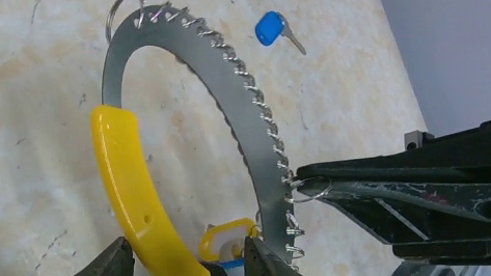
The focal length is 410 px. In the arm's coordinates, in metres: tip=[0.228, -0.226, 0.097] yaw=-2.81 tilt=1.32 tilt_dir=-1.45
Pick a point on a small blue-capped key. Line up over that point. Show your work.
Small blue-capped key: pixel (272, 24)
Spot straight below the gripper: (189, 247)
Gap right in the picture: about 0.153 m
Gap up in the picture: about 0.253 m
Picture right, in the arm's axes = (cos(yaw), sin(yaw)) = (cos(-2.81), sin(-2.81)) = (-0.946, -0.326)
Picture up, in the arm's axes = (-sin(yaw), cos(yaw)) = (0.326, -0.946)
Move = gap right * picture right + gap up * picture up = 0.153 * (-0.946, -0.326) + 0.253 * (0.326, -0.946) = (-0.062, -0.289) m
Goal = tip + move = (0.228, -0.226) + (-0.062, -0.289) = (0.166, -0.515) m
Distance to move = sqrt((-0.062)^2 + (-0.289)^2) = 0.296 m
Lined up before moving (within 0.02 m)? 0.296 >= 0.02, so no
